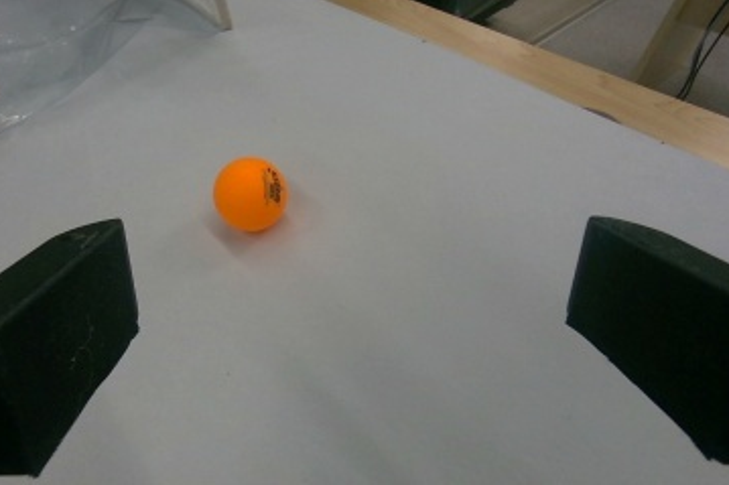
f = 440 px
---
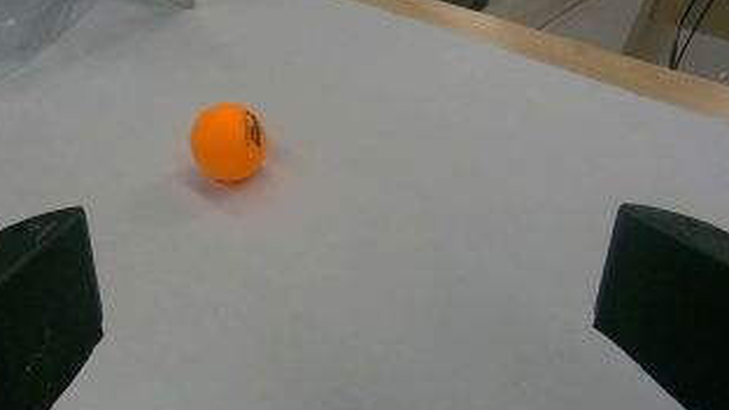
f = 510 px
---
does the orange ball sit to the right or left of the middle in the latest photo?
left

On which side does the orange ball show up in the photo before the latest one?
left

